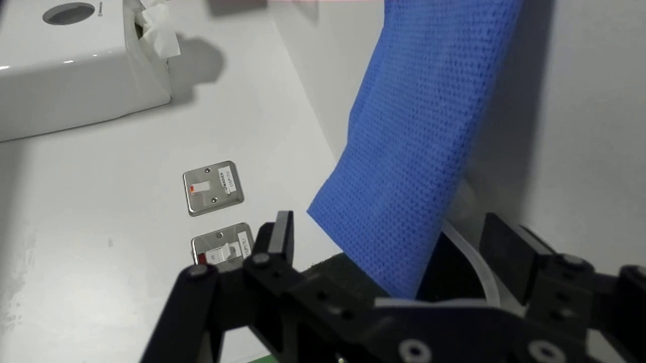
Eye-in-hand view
What's the camera depth reading for the spot at (535, 152), in cm?
19.1
what's the real distance the spot at (187, 44) to the spot at (428, 179)
In cm, please.
73.8
The spot at (544, 121) or the spot at (229, 20), farther from camera?
spot at (229, 20)
Is it the spot at (225, 179) or the spot at (428, 179) that's closer to the camera?
spot at (428, 179)
Compare the depth of the spot at (187, 44) and the spot at (409, 181); which is closer to the camera?
spot at (409, 181)
Give the 3D distance separating the spot at (544, 121) and the spot at (409, 181). In cm, please.
7.1
How far apart are the spot at (229, 20) and the spot at (535, 152) in real space, point to point, in cm?
77.7
